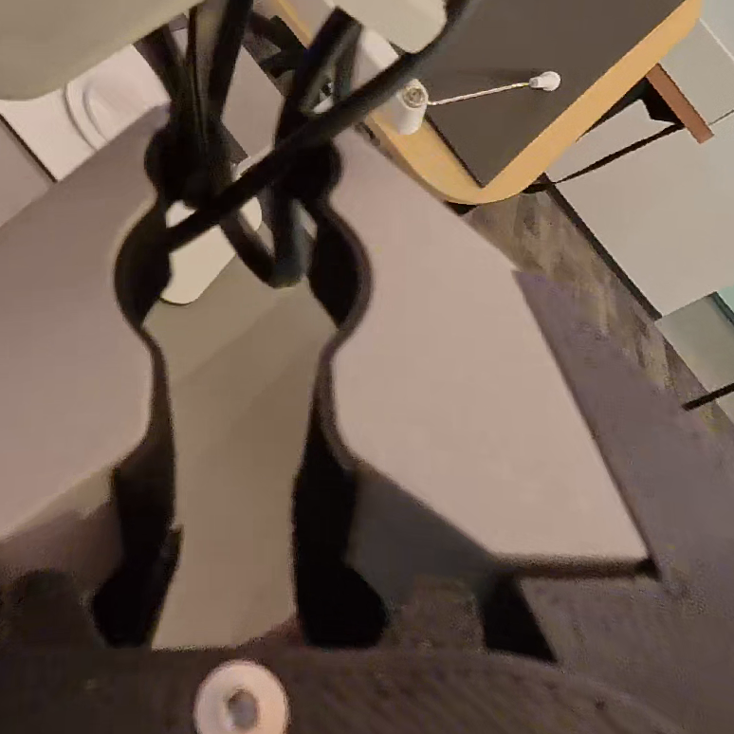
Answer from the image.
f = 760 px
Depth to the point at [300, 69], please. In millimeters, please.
110 mm
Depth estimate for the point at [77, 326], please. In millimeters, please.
81 mm
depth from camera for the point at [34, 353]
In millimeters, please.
78 mm
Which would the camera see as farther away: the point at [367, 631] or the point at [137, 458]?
the point at [367, 631]
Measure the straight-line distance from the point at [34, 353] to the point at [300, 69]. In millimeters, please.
60 mm
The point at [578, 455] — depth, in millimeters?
79 mm
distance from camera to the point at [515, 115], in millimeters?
398 mm
